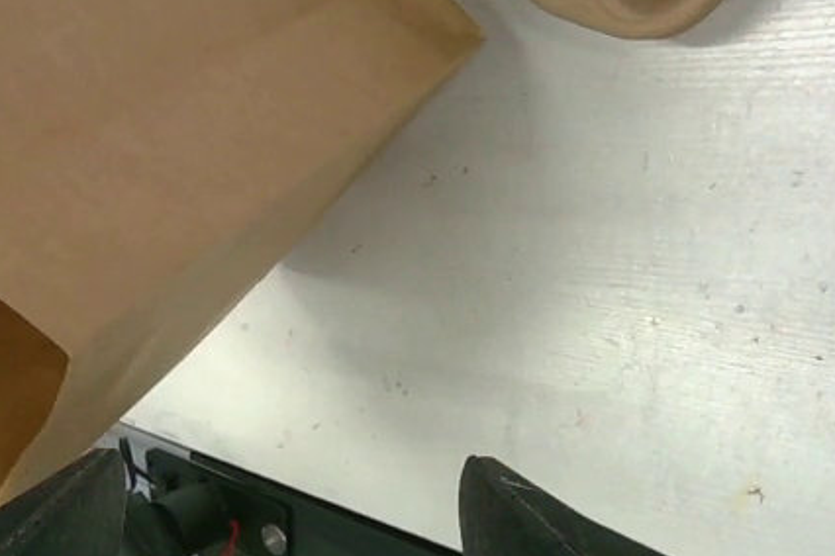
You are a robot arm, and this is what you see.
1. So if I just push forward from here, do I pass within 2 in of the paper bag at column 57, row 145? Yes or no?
No.
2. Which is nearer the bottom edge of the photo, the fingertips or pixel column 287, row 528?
Pixel column 287, row 528.
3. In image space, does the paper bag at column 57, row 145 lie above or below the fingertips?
Above.
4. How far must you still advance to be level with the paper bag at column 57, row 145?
5.2 in forward.
